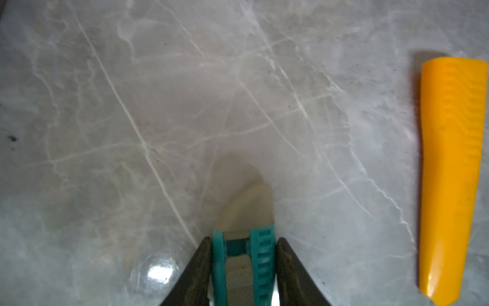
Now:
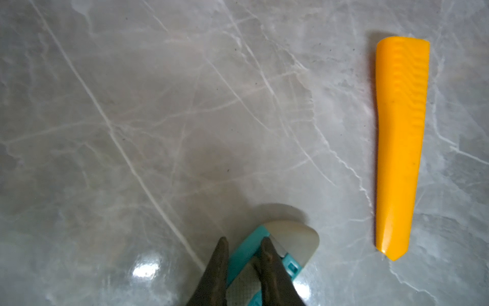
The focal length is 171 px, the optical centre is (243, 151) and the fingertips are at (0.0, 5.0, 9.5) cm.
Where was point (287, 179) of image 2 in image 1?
[320, 207]
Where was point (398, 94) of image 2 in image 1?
[449, 121]
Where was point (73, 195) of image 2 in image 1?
[109, 214]
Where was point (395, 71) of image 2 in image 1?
[446, 95]
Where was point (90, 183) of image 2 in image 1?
[124, 203]
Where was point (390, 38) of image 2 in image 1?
[440, 59]
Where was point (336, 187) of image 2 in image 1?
[374, 218]
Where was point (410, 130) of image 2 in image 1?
[464, 160]
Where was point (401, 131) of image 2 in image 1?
[453, 161]
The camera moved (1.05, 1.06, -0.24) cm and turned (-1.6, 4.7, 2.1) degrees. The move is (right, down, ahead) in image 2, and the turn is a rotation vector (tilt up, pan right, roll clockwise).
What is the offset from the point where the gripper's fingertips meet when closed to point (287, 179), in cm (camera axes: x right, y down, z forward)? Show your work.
In image 1: (320, 207)
Lens distortion: small, but non-square pixels can throw off triangulation
Estimated depth ≈ 11.2 cm
Right of the camera = (x − centre x) × depth ÷ focal length = (287 − 243) × 11.2 ÷ 171 = 2.9 cm
Down from the camera = (y − centre y) × depth ÷ focal length = (179 − 151) × 11.2 ÷ 171 = 1.8 cm
Offset = (right, down, depth) − fingertips = (2.9, 1.8, 11.2) − (0.0, 5.0, 9.5) = (2.9, -3.2, 1.7) cm
If I closed now, would that point be between the fingertips? no
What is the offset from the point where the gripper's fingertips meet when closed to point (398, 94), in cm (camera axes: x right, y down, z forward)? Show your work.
In image 1: (449, 121)
Lens distortion: small
With the camera's turn undone = (449, 121) rotated by (1.6, -4.7, -2.1) degrees = (417, 112)
Shift in x = 417 − 398 = 19 px
Pixels from centre = 417 − 243 = 174 px
Depth = (focal length × move right − pixels from centre × move ahead) ÷ shift = (171 × 1.05 − 174 × (-0.24)) ÷ 19 = (179.55 − (-41.76)) ÷ 19 = 221.31 ÷ 19 = 11.6 cm
Right of the camera ≈ 10.5 cm
Down from the camera ≈ -3.6 cm
Offset = (right, down, depth) − fingertips = (10.5, -3.6, 11.6) − (0.0, 5.0, 9.5) = (10.5, -8.6, 2.1) cm
If I closed now, would that point be between the fingertips? no
